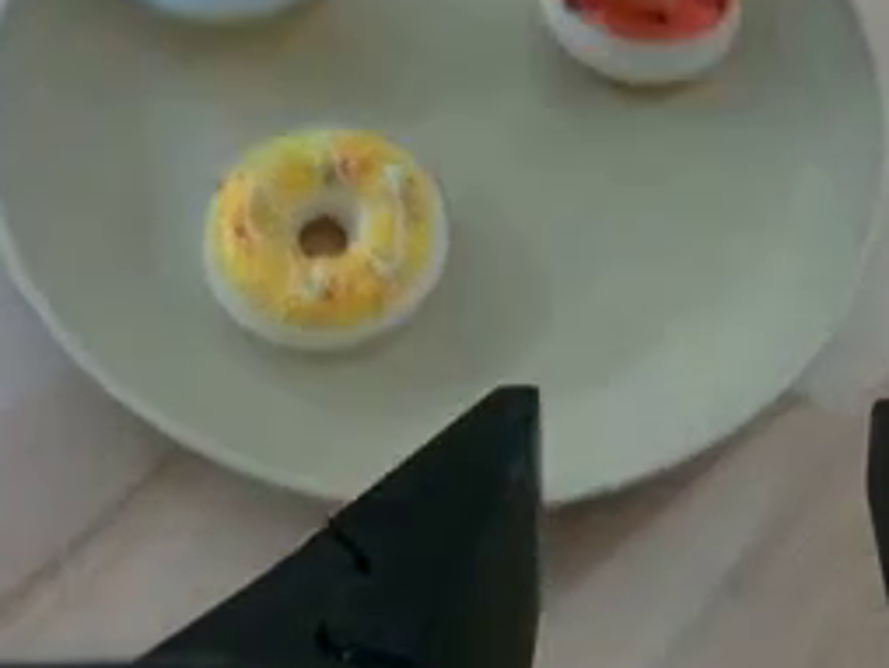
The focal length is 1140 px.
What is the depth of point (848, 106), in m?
0.288
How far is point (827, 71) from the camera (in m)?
0.295
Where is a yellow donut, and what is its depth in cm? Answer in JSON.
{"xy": [323, 218], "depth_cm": 25.4}
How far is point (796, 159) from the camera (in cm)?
28.8
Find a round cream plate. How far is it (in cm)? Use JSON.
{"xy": [659, 211], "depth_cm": 27.8}
